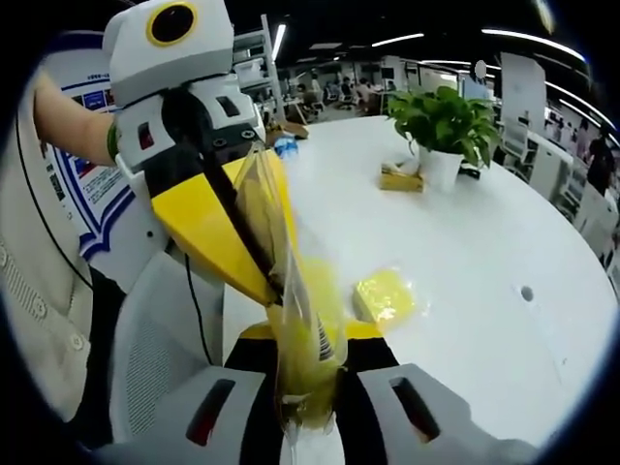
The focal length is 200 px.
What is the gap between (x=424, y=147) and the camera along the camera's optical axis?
501 millimetres

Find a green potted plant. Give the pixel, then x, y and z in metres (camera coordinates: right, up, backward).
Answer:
(441, 121), at (0.328, 0.273, -0.388)

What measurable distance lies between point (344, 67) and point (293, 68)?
1.39 m

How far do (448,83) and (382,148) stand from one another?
5.20 metres

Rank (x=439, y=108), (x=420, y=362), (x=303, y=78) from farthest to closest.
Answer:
(x=303, y=78), (x=439, y=108), (x=420, y=362)

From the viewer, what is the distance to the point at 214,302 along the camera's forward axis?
0.36 m

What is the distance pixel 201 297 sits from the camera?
1.113 feet

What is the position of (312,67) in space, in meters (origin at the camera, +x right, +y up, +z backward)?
(0.027, 4.419, -4.291)

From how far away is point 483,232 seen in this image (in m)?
0.39

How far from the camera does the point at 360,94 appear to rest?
14.765ft

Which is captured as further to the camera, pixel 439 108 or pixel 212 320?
pixel 439 108

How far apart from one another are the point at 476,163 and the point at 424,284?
394mm

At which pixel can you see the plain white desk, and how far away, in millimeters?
[484, 252], 343 millimeters

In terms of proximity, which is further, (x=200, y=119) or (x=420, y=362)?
(x=420, y=362)

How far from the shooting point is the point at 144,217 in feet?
4.86

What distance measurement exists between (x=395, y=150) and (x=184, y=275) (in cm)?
93.4

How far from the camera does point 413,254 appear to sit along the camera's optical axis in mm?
390

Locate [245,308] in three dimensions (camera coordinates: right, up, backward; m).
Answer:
(-0.126, -0.151, -0.356)

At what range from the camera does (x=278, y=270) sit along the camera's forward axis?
5.5 cm
